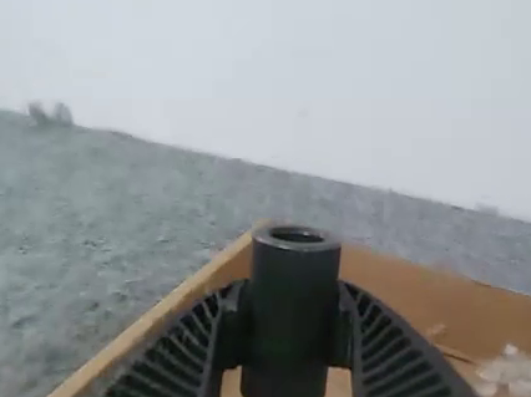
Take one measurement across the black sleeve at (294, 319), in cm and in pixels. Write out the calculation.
Physical span ≈ 1.7 cm
Opposite edges: (251, 317), (336, 321)
Span in pixels = sqrt((336 - 251)^2 + (321 - 317)^2) = 85 px
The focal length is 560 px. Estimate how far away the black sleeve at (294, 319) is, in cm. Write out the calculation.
Depth = focal length * physical span / span in pixels = 560 * 1.7 / 85 = 11.2 cm
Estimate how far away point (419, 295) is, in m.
0.240
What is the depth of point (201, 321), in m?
0.107
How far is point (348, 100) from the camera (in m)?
0.406
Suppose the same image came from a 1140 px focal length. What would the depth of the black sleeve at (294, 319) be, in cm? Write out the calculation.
Depth = focal length * physical span / span in pixels = 1140 * 1.7 / 85 = 22.8 cm
